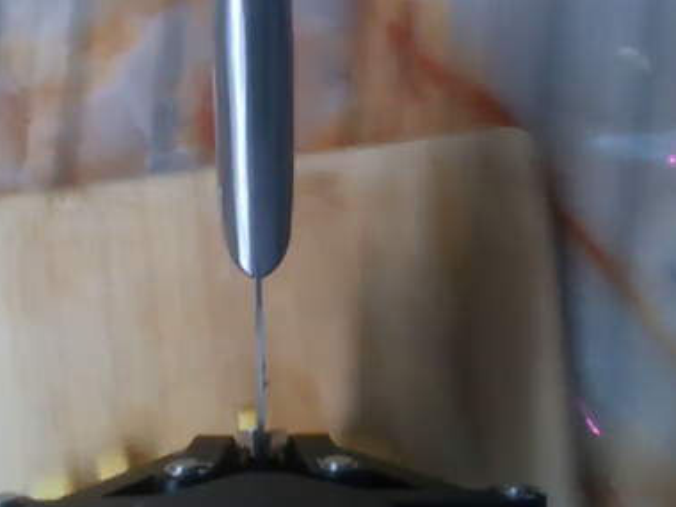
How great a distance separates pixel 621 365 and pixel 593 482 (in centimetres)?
5.0

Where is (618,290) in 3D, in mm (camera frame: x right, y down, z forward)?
(116, 15, 346)

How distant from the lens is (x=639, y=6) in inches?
13.59

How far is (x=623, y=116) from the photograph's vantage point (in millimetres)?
345

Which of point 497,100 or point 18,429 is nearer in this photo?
point 18,429

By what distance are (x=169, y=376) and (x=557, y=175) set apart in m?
0.181

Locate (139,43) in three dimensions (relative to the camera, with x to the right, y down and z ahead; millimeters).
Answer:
(-85, -90, 336)

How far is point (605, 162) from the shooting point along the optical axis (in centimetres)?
34.5

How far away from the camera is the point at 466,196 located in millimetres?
325

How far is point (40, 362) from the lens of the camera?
1.039 ft

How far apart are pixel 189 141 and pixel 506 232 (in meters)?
0.136

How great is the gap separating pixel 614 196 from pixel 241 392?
175 millimetres

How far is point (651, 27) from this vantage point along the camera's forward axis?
345 millimetres

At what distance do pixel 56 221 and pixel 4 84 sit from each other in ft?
0.225

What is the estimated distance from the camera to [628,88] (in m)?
0.345

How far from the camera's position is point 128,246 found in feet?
1.046

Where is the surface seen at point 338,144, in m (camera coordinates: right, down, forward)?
(0.000, -0.046, 0.340)

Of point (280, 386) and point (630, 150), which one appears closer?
point (280, 386)

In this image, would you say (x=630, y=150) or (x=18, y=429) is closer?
(x=18, y=429)

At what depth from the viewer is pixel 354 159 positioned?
0.323m
